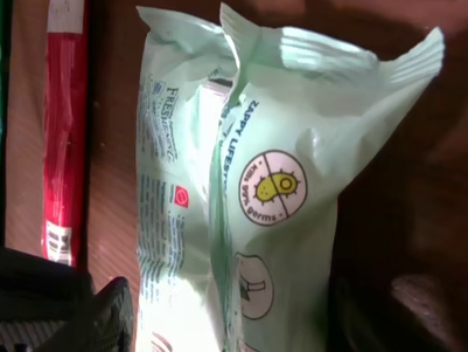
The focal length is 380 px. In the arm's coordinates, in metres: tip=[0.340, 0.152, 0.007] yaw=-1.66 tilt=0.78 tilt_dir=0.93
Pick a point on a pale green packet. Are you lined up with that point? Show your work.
Pale green packet: pixel (320, 99)
Where the gripper would land if lowered straight down: (218, 305)
Error right in the image: about 0.026 m
Error up in the image: about 0.048 m
Image right, in the arm's axes = (cos(yaw), sin(yaw)) = (cos(-1.66), sin(-1.66)) = (-0.089, -0.996)
Image up, in the arm's axes = (-sin(yaw), cos(yaw)) = (0.996, -0.089)
Move = error right * image right + error up * image up = 0.026 * (-0.089, -0.996) + 0.048 * (0.996, -0.089) = (0.045, -0.030) m
Target = tip + move = (0.340, 0.152) + (0.045, -0.030) = (0.385, 0.122) m
Length of the move = sqrt(0.045^2 + (-0.030)^2) = 0.054 m
Lined up (within 0.02 m)? 0.054 >= 0.02, so no
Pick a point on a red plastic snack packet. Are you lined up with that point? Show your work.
Red plastic snack packet: pixel (61, 225)
Where the gripper would land if lowered straight down: (218, 305)
Error right in the image: about -0.101 m
Error up in the image: about 0.004 m
Image right, in the arm's axes = (cos(yaw), sin(yaw)) = (cos(-1.66), sin(-1.66)) = (-0.089, -0.996)
Image up, in the arm's axes = (-sin(yaw), cos(yaw)) = (0.996, -0.089)
Move = error right * image right + error up * image up = -0.101 * (-0.089, -0.996) + 0.004 * (0.996, -0.089) = (0.013, 0.100) m
Target = tip + move = (0.340, 0.152) + (0.013, 0.100) = (0.353, 0.252) m
Length of the move = sqrt(0.013^2 + 0.100^2) = 0.101 m
Lined up (within 0.02 m)? 0.101 >= 0.02, so no
